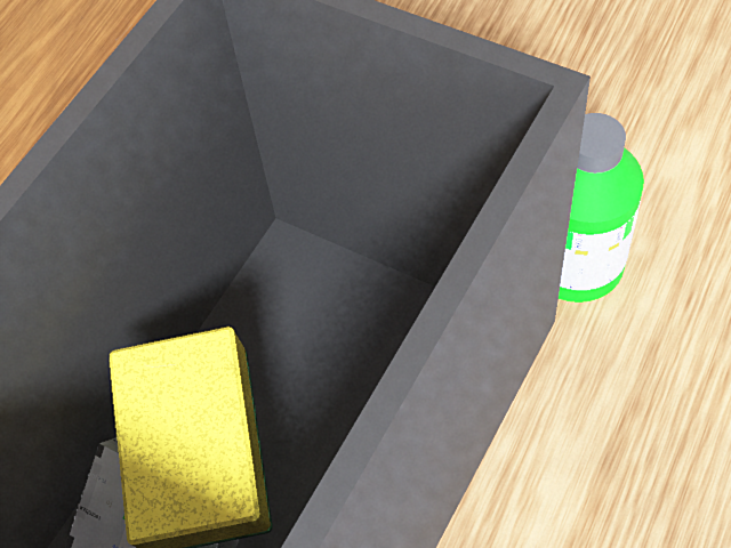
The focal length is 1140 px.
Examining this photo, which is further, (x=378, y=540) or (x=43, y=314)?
(x=43, y=314)

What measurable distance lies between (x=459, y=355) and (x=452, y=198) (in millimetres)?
149

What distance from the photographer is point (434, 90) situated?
539 mm

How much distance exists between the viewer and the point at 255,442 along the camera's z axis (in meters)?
0.558

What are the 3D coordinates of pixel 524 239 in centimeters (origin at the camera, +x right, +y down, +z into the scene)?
(7.0, -1.5, 50.4)

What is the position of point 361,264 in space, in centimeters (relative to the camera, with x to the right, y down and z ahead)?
(-0.2, -0.6, 70.9)

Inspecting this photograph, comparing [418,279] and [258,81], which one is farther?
[418,279]

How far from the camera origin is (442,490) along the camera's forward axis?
1.853ft

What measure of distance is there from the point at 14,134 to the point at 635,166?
47.5 cm

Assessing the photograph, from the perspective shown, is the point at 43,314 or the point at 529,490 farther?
the point at 529,490

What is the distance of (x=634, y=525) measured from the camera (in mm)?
614

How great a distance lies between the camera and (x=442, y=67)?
522 mm

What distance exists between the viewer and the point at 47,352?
0.549 meters

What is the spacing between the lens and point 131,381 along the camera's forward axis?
1.821 ft

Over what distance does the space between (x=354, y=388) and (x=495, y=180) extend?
16.2cm

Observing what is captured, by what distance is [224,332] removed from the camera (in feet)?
1.837

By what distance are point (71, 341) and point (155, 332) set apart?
83 mm
